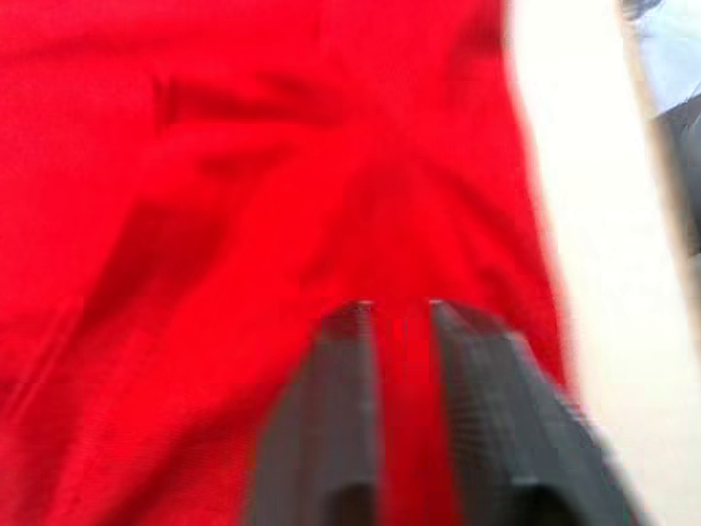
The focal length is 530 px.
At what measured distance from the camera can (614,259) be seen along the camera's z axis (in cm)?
13.1

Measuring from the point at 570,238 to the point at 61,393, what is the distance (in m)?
0.12

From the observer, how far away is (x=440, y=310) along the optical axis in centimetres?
9.4

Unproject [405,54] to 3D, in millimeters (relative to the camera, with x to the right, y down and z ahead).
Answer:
(16, -60, 154)

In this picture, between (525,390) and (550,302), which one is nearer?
(525,390)

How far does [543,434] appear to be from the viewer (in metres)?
0.06

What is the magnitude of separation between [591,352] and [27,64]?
6.75 inches

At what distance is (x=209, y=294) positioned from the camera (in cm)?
11.7

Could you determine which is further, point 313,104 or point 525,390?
point 313,104

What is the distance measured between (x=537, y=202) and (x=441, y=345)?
0.223 feet

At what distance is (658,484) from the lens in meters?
0.11

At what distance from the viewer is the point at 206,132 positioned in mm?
138

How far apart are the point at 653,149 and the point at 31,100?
0.17m

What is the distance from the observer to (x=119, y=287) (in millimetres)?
115

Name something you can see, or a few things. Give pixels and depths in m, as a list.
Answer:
- red t-shirt [182,154]: 0.132 m

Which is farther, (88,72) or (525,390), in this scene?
(88,72)

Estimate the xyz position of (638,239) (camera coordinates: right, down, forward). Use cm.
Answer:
(7.2, -0.6, 13.4)

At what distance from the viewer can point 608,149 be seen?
0.15 m
